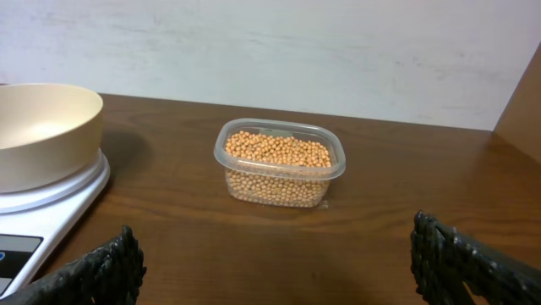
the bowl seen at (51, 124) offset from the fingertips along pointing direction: 0.268 m
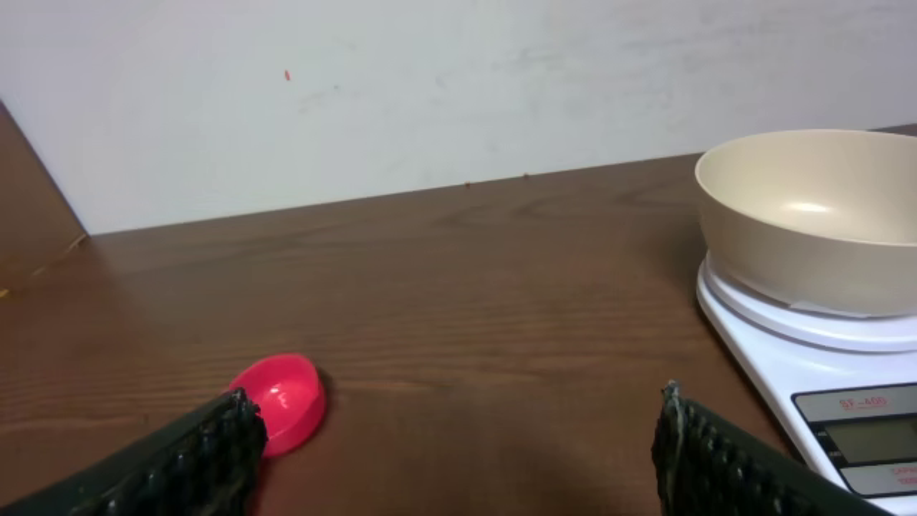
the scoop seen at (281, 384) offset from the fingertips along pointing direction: 0.169 m
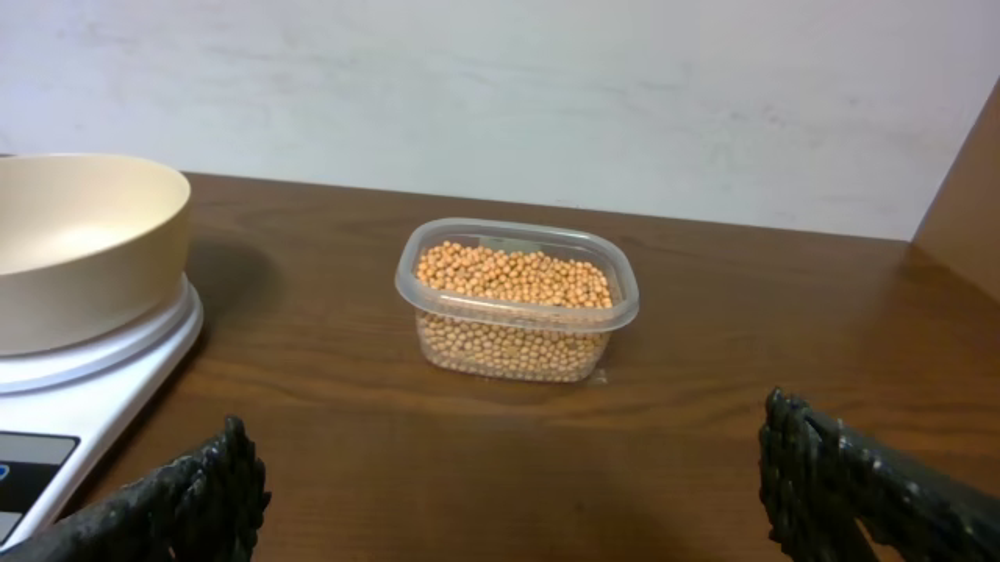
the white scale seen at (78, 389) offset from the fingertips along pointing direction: 0.152 m
